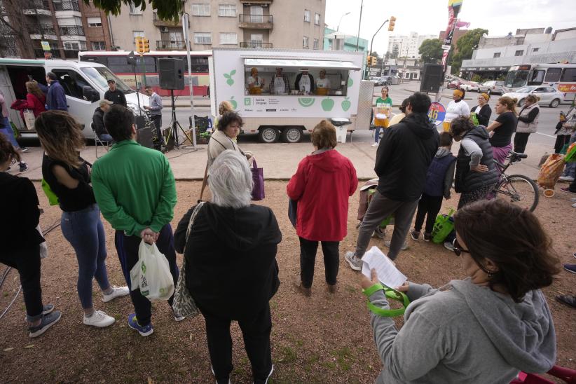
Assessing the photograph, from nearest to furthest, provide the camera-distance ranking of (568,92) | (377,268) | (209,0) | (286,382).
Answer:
(377,268)
(286,382)
(568,92)
(209,0)

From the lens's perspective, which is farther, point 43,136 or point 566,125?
point 566,125

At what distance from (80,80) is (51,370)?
958cm

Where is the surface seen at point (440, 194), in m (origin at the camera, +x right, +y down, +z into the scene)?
(1.94, 0.03, 3.80)

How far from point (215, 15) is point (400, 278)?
37.4m

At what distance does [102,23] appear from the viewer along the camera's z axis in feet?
106

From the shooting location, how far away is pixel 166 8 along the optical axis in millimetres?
2656

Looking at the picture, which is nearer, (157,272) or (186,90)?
(157,272)

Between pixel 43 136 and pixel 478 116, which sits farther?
pixel 478 116

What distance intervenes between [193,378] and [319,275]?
170 cm

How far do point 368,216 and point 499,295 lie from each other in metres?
2.50

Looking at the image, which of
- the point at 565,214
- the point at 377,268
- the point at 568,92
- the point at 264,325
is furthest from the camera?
the point at 568,92

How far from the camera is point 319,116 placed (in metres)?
9.70

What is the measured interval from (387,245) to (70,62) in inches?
417

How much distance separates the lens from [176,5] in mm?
2666

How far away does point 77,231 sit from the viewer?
236 centimetres

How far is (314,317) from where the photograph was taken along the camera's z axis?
290 cm

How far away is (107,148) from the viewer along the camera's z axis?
8227mm

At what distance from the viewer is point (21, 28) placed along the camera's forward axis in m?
16.5

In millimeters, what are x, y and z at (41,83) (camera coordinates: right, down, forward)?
(-8012, -3544, 9719)

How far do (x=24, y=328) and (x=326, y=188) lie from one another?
2.98 m

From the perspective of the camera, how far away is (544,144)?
10.1 meters

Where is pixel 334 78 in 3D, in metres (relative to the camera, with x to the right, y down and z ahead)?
(1.54, -3.75, 9.91)
